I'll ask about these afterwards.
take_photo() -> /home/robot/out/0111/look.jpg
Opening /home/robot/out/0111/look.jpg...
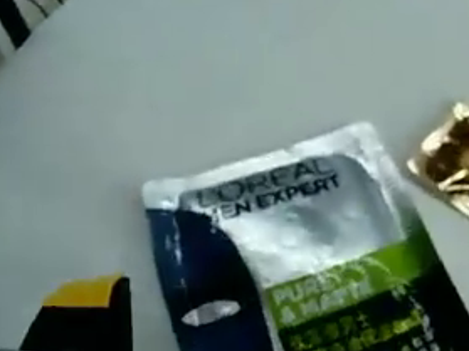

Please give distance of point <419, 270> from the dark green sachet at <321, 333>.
That's roughly 47 millimetres.

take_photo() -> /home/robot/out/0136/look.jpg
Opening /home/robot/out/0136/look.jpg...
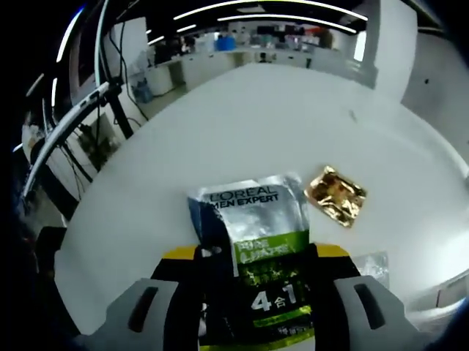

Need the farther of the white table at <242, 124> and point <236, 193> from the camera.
The white table at <242, 124> is further.

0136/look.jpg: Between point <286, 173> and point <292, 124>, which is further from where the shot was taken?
Point <292, 124>.

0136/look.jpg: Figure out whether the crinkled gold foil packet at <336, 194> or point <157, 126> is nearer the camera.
The closer one is the crinkled gold foil packet at <336, 194>.

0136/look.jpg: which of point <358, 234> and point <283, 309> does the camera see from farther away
I think point <358, 234>.

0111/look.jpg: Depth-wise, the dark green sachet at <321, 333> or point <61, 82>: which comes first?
That would be the dark green sachet at <321, 333>.

